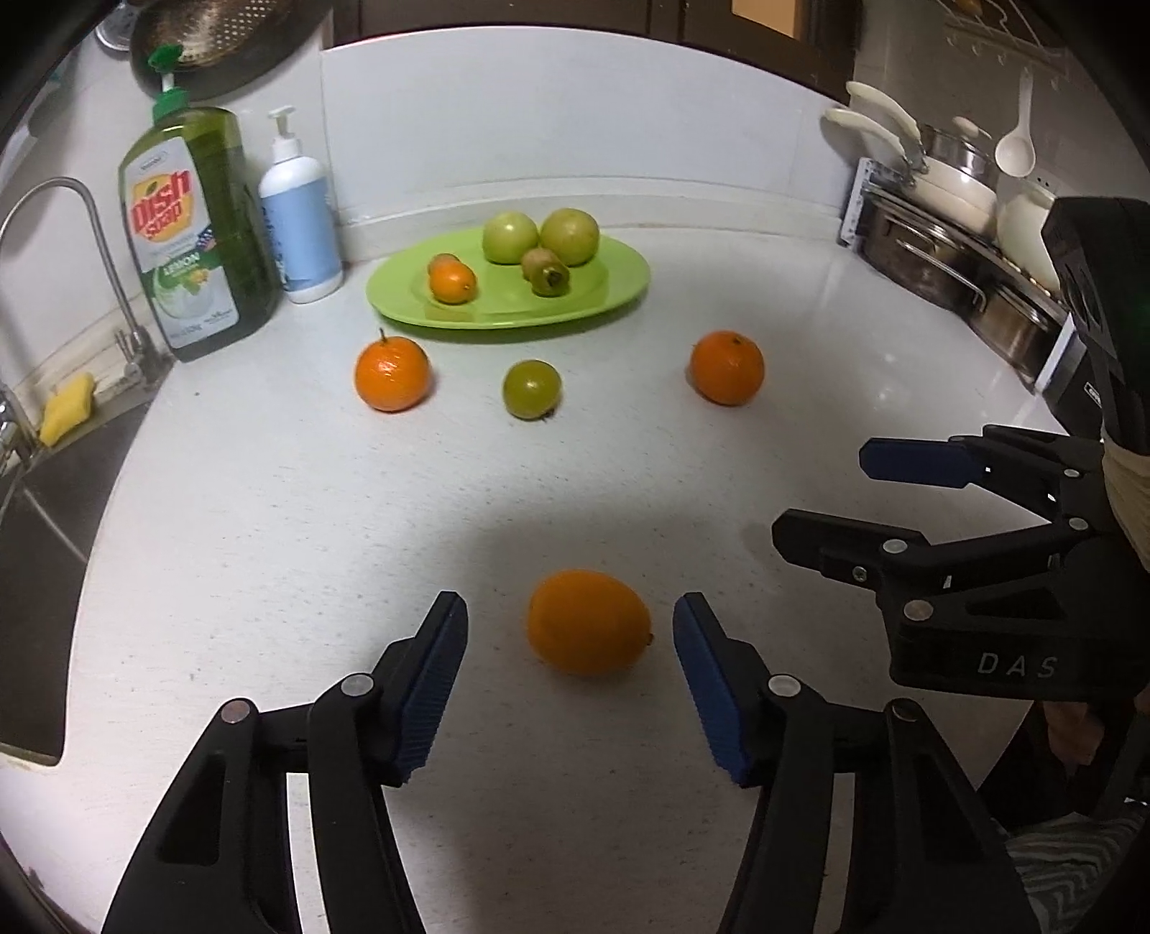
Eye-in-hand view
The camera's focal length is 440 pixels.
> To decrease the gap between the small orange at pixel 728,368 and the oval orange fruit at pixel 393,368 by moving only the small orange at pixel 728,368, do I sweep it left or right in the image?
left
> From the camera's view, can you rule out the oval orange fruit at pixel 393,368 being to the left of the small orange at pixel 728,368?
no
